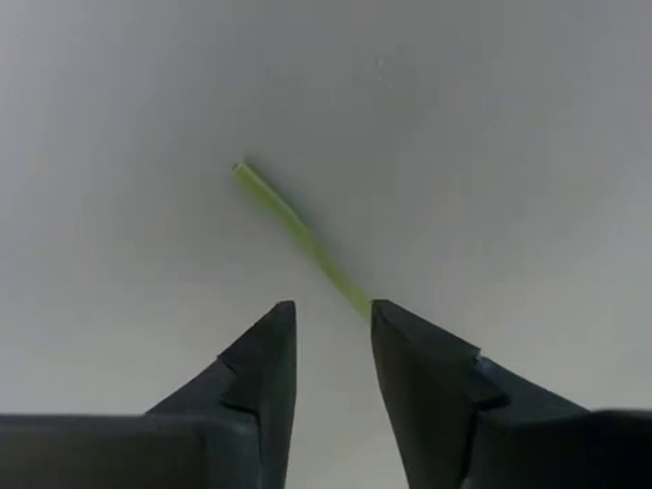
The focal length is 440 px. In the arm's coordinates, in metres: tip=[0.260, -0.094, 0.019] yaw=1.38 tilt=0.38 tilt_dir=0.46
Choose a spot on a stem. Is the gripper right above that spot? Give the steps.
Stem: pixel (287, 223)
Going straight down, the gripper lands at: (304, 263)
Offset right in the image ≈ -0.005 m
Offset up in the image ≈ 0.015 m
Image right, in the arm's axes = (cos(yaw), sin(yaw)) = (cos(1.38), sin(1.38)) = (0.190, 0.982)
Image up, in the arm's axes = (-sin(yaw), cos(yaw)) = (-0.982, 0.190)
Move = offset right × image right + offset up × image up = -0.005 × (0.190, 0.982) + 0.015 × (-0.982, 0.190) = (-0.016, -0.002) m
New position = tip + move = (0.260, -0.094) + (-0.016, -0.002) = (0.244, -0.096) m
Distance to move = √((-0.016)² + (-0.002)²) = 0.016 m
Lined up (within 0.02 m)? 0.016 < 0.02, so yes
